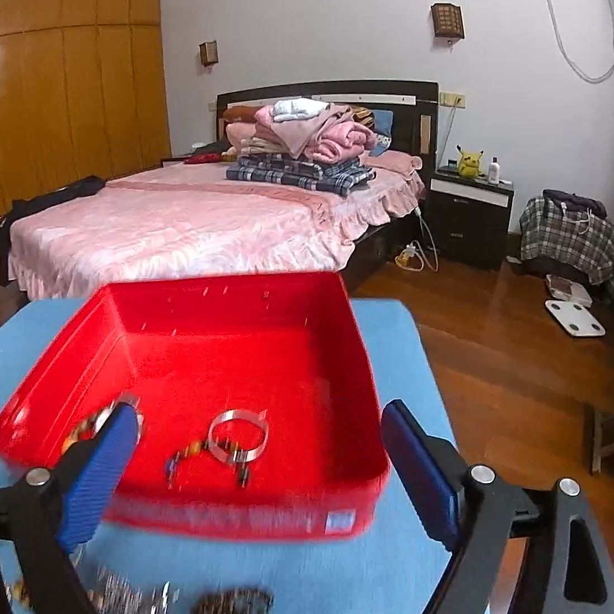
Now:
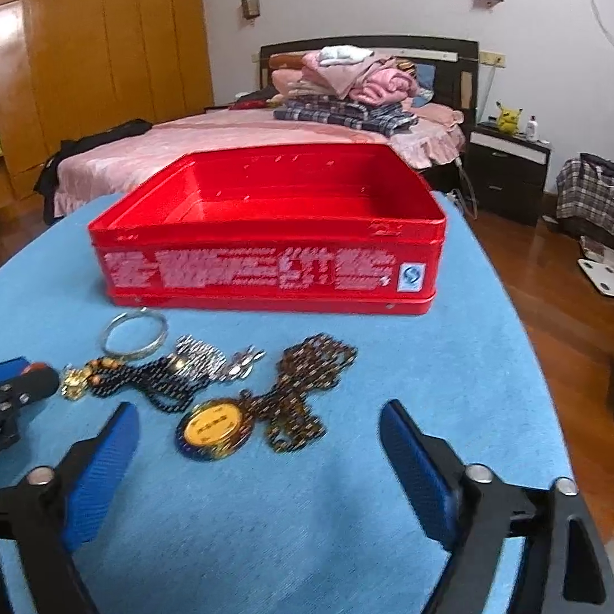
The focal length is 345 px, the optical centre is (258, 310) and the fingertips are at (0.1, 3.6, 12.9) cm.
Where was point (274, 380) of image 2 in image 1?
out of view
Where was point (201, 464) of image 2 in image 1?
out of view
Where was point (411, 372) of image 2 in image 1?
[333, 610]
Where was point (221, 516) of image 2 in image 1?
out of view
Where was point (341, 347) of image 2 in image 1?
[257, 595]
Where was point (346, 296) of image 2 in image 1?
[266, 534]
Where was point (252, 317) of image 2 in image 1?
[167, 543]
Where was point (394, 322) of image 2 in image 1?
[320, 553]
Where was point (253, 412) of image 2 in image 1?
out of view
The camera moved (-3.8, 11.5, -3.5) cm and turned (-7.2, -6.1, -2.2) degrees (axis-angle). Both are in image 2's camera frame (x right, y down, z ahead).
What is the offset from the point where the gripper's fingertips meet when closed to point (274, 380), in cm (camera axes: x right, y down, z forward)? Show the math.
In image 1: out of view, so can't triangulate
Depth by eye ≈ 18.6 cm
Right of the camera = (x - centre x) * depth / focal length = (274 - 258) * 18.6 / 345 = 0.9 cm
Down from the camera = (y - centre y) * depth / focal length = (380 - 310) * 18.6 / 345 = 3.8 cm
From the fingertips = (right, down, depth) - fingertips = (0.9, 3.8, 18.6) - (0.1, 3.6, 12.9) = (0.8, 0.2, 5.7) cm
Would the fingertips close on that exact spot? no
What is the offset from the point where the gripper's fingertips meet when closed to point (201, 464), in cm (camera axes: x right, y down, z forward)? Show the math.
In image 1: out of view, so can't triangulate
Depth by eye ≈ 14.9 cm
Right of the camera ≈ -2.7 cm
Down from the camera ≈ 7.2 cm
From the fingertips = (right, down, depth) - fingertips = (-2.7, 7.2, 14.9) - (0.1, 3.6, 12.9) = (-2.8, 3.6, 2.0) cm
Would the fingertips close on that exact spot? no
